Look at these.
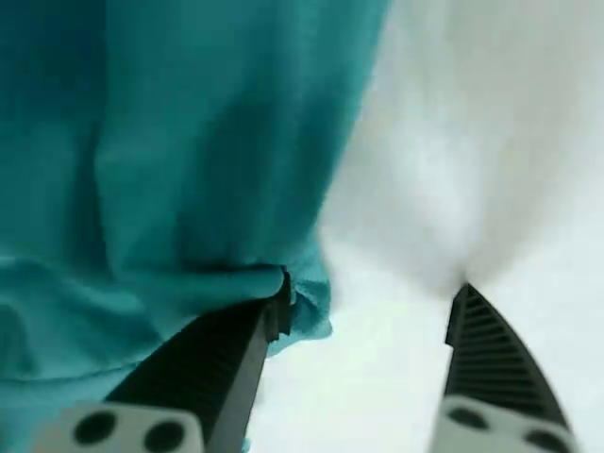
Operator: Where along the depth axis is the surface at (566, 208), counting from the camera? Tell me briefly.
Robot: The depth is 10.0 cm.
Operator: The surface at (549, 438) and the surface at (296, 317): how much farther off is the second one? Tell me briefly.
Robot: by 6.4 cm
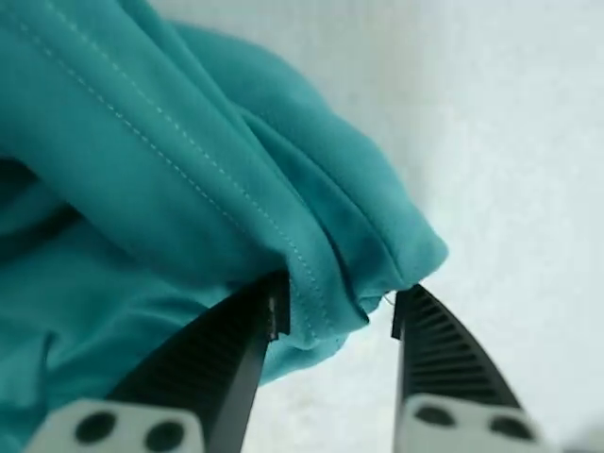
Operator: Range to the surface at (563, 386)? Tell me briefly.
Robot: That's 14.6 cm.
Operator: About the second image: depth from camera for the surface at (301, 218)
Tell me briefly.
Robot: I'd say 11.8 cm.
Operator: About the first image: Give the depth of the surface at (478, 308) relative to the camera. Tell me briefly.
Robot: About 11.1 cm.
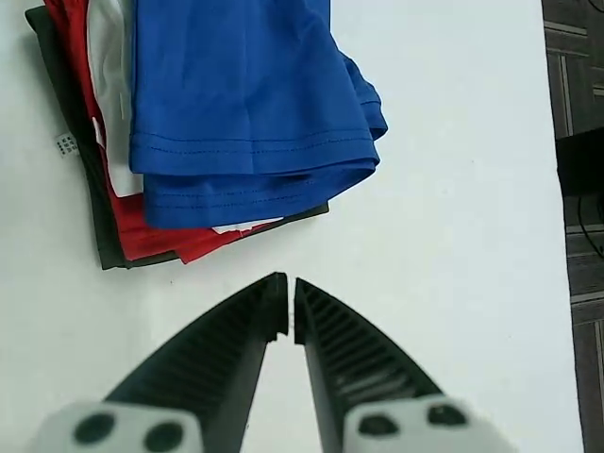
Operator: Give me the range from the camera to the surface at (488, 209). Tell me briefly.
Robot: 36.8 cm from the camera.
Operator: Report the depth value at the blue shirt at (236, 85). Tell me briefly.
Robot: 23.3 cm or so.
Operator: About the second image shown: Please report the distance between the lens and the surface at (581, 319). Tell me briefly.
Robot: Roughly 13.6 cm from the viewpoint.
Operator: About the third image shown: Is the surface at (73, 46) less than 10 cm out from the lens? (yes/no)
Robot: no
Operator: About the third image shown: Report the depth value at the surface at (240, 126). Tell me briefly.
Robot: It's 22.9 cm away.
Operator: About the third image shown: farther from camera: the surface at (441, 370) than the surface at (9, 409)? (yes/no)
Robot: yes
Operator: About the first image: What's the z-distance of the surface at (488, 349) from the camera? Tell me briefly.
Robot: 9.5 cm.
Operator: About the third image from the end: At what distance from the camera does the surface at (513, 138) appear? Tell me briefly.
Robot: It's 9.3 cm away.
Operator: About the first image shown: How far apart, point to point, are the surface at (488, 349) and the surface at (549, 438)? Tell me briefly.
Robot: roughly 2.6 cm
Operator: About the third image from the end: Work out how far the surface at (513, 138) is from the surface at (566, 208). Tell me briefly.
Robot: Best guess: 2.3 cm.
